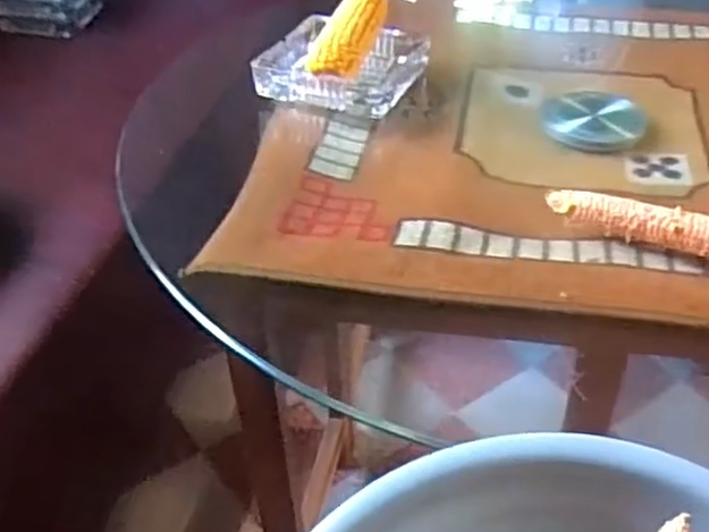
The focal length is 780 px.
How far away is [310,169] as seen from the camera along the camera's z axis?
758mm

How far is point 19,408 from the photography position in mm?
811

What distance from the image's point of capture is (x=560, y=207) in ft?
2.121

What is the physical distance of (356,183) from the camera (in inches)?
29.33

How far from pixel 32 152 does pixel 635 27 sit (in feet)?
2.771

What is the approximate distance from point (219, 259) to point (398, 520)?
0.290 metres

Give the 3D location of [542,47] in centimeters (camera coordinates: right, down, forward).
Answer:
(23.3, -27.0, 96.4)

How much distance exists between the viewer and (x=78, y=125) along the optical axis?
1.230 m

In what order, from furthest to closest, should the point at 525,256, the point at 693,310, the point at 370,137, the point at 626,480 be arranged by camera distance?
1. the point at 370,137
2. the point at 525,256
3. the point at 693,310
4. the point at 626,480

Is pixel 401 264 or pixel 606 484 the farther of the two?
pixel 401 264

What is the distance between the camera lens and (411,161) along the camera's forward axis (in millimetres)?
766

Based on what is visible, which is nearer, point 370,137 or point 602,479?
point 602,479

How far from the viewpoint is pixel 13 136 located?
1196 millimetres

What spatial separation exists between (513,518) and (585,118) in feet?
1.616

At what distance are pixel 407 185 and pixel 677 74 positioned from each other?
411 mm

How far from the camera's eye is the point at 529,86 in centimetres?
89.4

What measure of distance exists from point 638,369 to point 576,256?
0.857 m

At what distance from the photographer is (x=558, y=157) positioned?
76.5 centimetres

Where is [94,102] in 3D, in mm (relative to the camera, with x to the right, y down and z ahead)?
(-402, -253, 1289)

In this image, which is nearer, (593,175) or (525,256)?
(525,256)

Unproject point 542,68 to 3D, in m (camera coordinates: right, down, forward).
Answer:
(0.232, -0.242, 0.957)

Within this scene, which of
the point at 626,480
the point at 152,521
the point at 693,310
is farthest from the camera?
the point at 152,521

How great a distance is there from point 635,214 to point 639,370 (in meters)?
0.868
